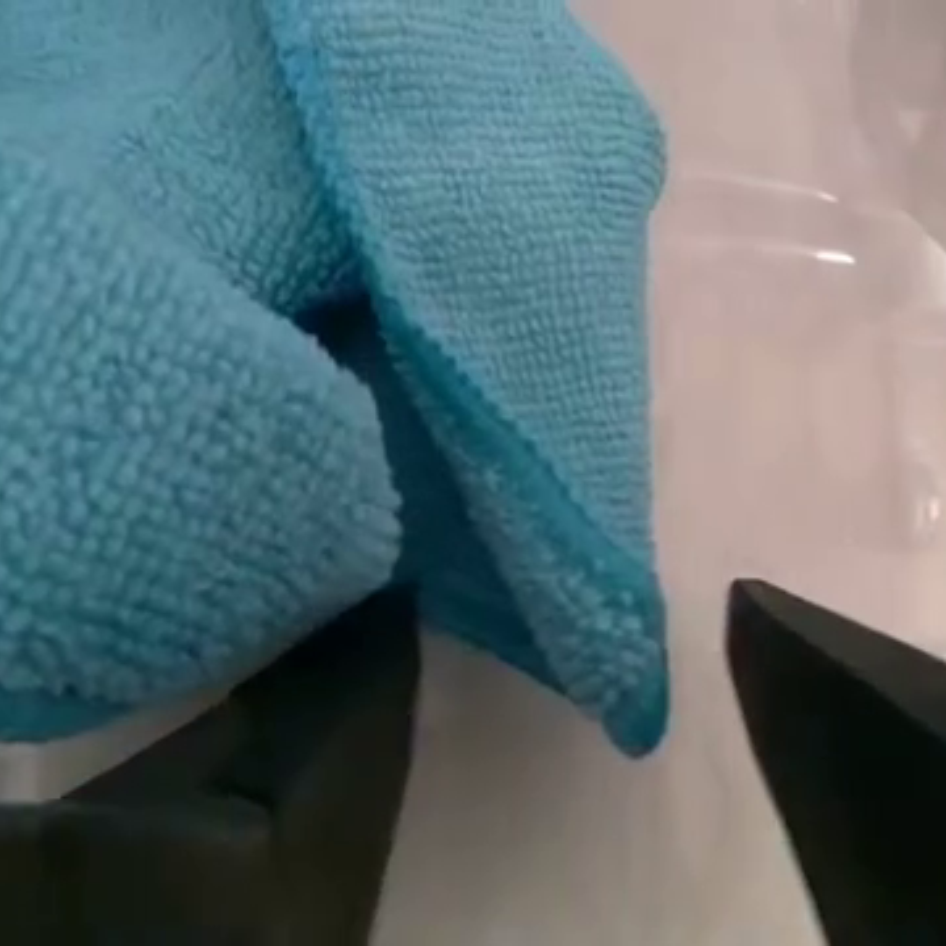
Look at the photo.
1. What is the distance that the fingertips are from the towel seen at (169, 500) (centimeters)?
5.9 centimetres
